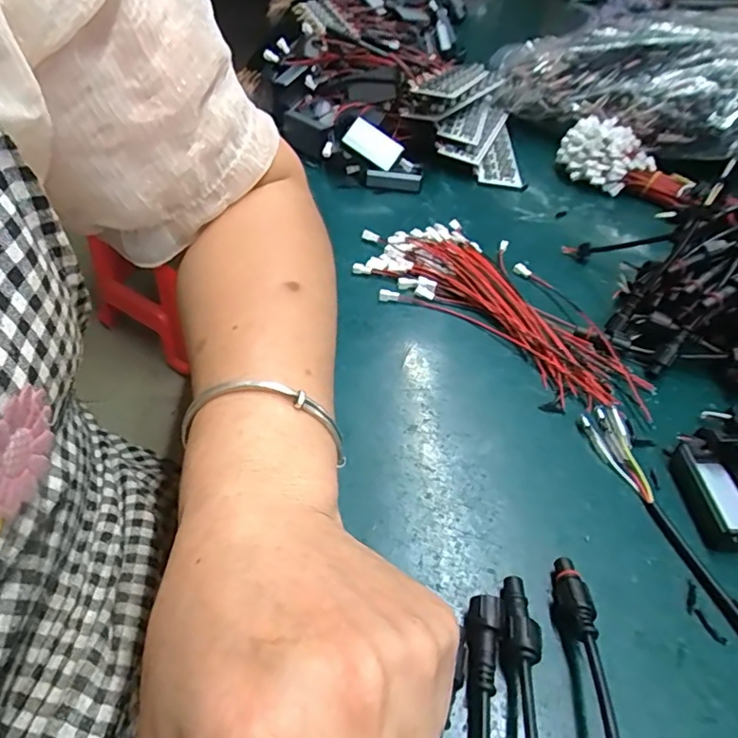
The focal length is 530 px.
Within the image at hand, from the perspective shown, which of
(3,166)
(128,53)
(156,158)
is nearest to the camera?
(3,166)

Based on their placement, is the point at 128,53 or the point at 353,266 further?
the point at 353,266

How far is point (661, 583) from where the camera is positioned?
219mm

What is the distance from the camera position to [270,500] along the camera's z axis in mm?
173

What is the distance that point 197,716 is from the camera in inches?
4.37

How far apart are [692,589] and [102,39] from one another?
310 millimetres

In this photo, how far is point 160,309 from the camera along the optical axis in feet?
4.00

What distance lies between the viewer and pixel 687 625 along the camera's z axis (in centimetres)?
20.7

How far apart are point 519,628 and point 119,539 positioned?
0.18m

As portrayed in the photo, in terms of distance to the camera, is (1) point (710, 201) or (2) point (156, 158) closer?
(2) point (156, 158)

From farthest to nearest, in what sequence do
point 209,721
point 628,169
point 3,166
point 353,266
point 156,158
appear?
point 628,169 > point 353,266 > point 156,158 > point 3,166 > point 209,721

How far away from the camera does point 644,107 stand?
0.51 m

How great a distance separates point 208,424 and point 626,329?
0.26 m

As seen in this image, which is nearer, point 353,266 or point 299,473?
point 299,473

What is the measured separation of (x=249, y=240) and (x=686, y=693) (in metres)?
0.26

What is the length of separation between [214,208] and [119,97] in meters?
0.07

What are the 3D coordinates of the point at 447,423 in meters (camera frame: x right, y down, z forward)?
(0.042, 0.029, 0.281)

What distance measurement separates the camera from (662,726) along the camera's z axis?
0.18 m

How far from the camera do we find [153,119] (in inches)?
8.42

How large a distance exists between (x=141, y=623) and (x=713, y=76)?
0.60m

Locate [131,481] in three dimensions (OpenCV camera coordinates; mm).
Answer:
(-128, 60, 284)

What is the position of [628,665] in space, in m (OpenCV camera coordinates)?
(0.096, 0.110, 0.196)

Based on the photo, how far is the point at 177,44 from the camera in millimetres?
212
